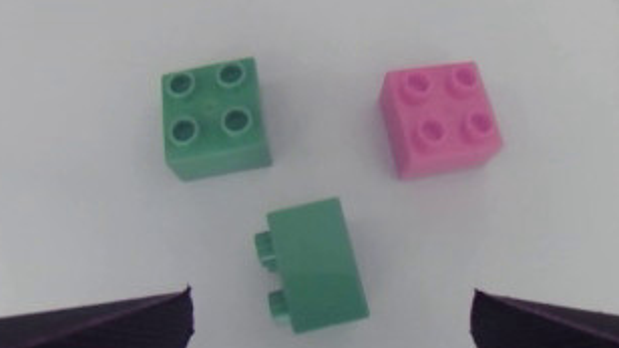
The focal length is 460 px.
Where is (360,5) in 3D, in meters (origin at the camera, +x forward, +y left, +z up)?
(0.171, -0.020, 0.067)

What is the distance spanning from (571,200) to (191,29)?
6.19 inches

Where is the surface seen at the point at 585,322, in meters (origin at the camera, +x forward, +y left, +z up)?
(0.059, -0.043, -0.023)

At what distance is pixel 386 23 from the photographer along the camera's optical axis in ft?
0.553

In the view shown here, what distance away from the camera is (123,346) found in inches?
2.88

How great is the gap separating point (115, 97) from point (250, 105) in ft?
0.199

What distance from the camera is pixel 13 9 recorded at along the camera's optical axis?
17.8cm

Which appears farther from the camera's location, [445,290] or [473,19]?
[473,19]

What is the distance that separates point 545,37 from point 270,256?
0.144 metres

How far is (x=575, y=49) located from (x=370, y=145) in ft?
0.338

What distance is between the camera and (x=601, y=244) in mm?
141

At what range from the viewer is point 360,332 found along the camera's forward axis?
0.135 meters

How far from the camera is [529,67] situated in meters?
0.163

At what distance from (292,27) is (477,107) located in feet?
0.249

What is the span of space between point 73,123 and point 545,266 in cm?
17.9

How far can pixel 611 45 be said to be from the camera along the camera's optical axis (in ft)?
0.549

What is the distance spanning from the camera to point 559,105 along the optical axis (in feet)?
0.517

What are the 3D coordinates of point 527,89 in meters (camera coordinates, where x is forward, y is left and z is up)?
(0.160, -0.083, 0.033)

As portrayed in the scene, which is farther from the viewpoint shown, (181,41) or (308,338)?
(181,41)

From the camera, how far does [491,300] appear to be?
0.091 metres

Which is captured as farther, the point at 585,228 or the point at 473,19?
the point at 473,19
